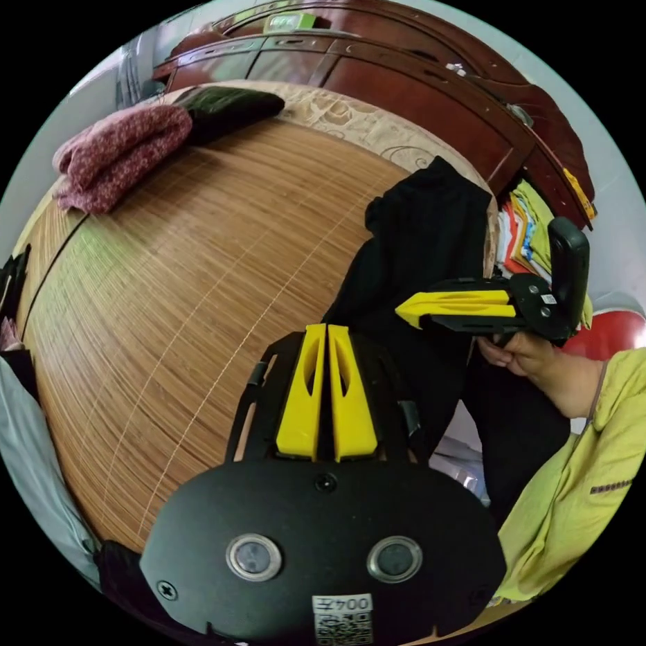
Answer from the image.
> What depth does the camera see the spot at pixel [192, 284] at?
approx. 20.9 cm
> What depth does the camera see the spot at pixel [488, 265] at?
approx. 39.5 cm
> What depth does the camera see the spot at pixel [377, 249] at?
approx. 24.9 cm
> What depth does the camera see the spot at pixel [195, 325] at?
approx. 19.6 cm
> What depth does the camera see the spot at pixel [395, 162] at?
approx. 38.9 cm
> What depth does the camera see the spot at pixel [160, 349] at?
approx. 17.9 cm
